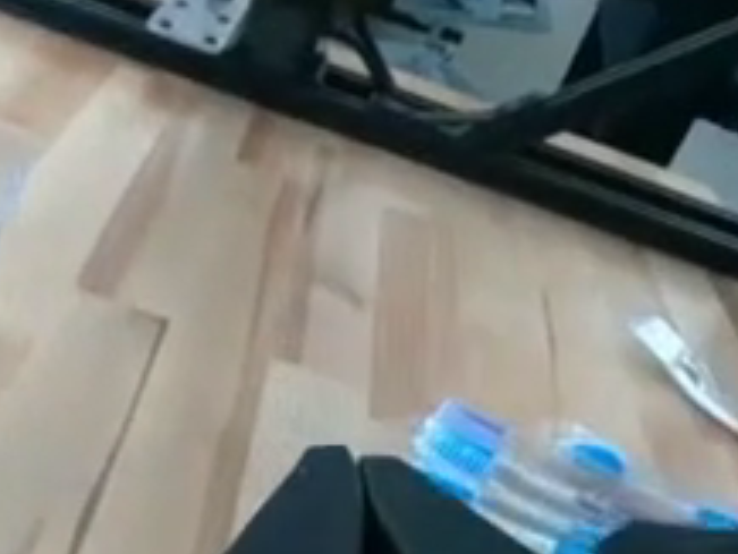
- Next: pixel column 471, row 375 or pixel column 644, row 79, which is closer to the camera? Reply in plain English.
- Of the two, pixel column 471, row 375 and pixel column 644, row 79, the one nearest the camera is pixel column 471, row 375.
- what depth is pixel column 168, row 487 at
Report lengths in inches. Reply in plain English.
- Looking through the camera, pixel column 168, row 487 is about 14.3 in away.
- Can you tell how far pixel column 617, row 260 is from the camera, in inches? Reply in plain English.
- From the lens, pixel column 617, row 260 is about 27.4 in away.
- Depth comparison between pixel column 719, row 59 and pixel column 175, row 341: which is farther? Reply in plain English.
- Comparing how far pixel column 719, row 59 and pixel column 175, row 341 are from the camera, the farther is pixel column 719, row 59.
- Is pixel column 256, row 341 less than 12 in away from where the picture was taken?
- No
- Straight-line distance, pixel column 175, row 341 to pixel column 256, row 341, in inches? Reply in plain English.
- Pixel column 256, row 341 lies at a distance from pixel column 175, row 341 of about 1.5 in.
